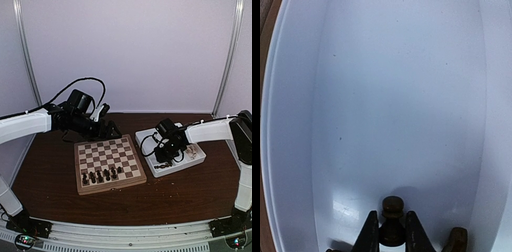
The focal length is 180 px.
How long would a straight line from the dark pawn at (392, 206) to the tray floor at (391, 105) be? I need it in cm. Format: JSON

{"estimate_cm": 5.3}

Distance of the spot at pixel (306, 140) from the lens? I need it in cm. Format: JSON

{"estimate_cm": 9.2}

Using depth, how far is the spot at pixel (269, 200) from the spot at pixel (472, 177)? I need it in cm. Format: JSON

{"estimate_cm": 10.4}

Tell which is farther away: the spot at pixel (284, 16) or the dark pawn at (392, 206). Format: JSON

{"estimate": "dark pawn at (392, 206)"}

